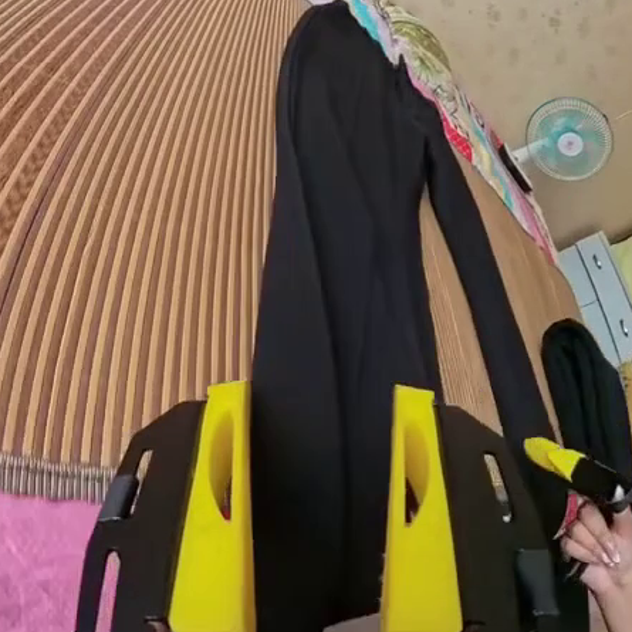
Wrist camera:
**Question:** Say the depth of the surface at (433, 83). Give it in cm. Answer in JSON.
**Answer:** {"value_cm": 112.2}

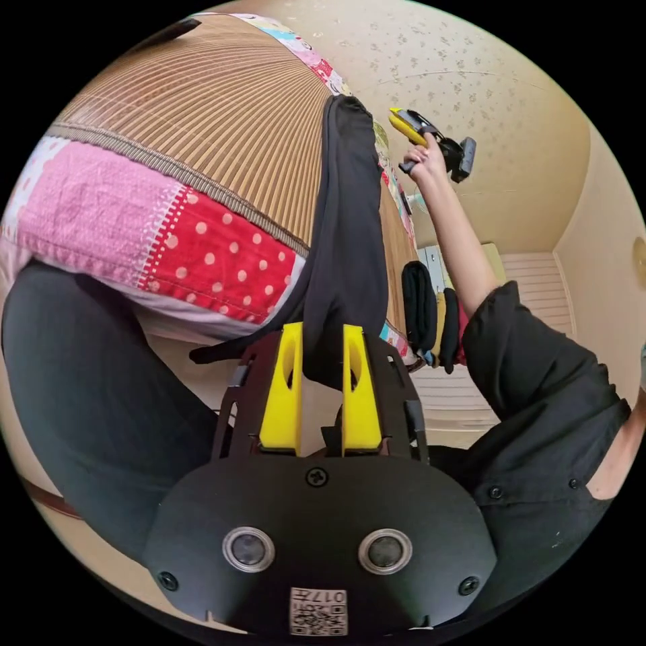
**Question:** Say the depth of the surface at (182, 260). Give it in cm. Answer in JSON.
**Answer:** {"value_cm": 11.8}

